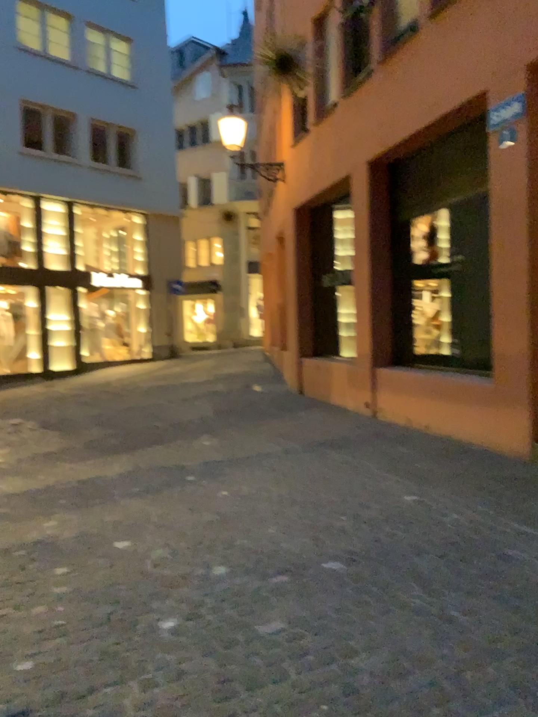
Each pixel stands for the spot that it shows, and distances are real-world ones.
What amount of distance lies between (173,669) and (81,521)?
7.52 feet

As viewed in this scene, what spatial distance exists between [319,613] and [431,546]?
37.7 inches

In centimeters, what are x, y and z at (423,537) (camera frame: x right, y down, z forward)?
(90, 108, 347)

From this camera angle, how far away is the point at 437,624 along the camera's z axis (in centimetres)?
251

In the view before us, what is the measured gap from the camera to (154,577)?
128 inches

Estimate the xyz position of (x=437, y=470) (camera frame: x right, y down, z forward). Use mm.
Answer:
(1384, 980, 4902)

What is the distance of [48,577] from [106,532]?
0.75m

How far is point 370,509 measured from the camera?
4039 mm

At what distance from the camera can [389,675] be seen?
2.18 m

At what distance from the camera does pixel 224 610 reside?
2.77 metres

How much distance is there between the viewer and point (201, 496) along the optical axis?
4.73 m

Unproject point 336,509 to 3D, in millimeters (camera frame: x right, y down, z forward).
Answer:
(467, 1088, 4098)

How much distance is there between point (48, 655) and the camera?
2.53 meters

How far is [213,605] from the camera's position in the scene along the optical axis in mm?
2844

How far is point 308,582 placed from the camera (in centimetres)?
300
